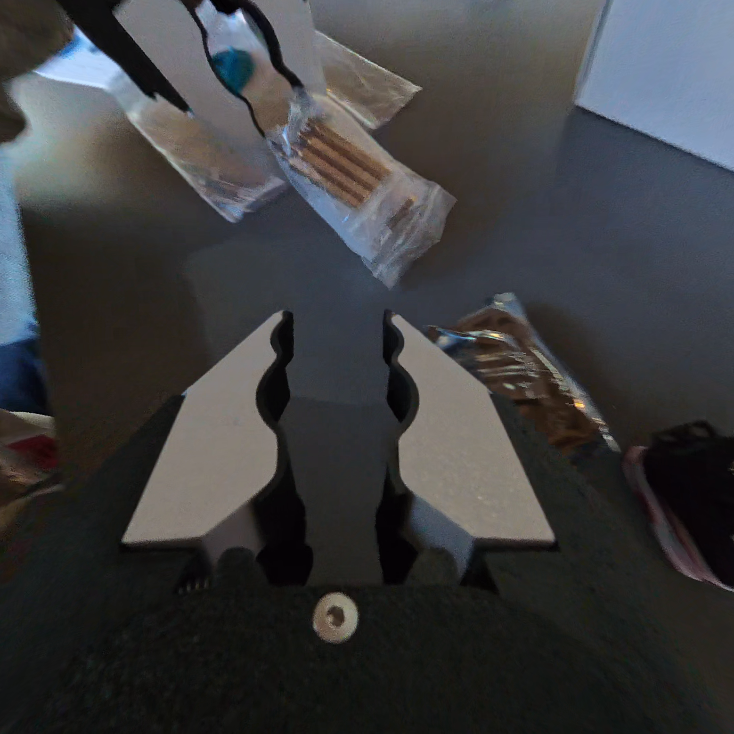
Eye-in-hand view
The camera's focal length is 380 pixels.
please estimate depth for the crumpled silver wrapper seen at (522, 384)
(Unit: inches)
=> Looks like 6.6 inches.
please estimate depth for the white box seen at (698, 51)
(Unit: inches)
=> Looks like 7.2 inches.
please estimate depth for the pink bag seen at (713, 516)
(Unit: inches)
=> Looks like 5.0 inches.
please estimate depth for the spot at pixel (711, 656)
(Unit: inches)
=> Looks like 5.7 inches.
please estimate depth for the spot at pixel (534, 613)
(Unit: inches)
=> Looks like 2.2 inches.
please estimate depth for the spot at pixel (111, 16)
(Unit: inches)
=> Looks like 5.4 inches.
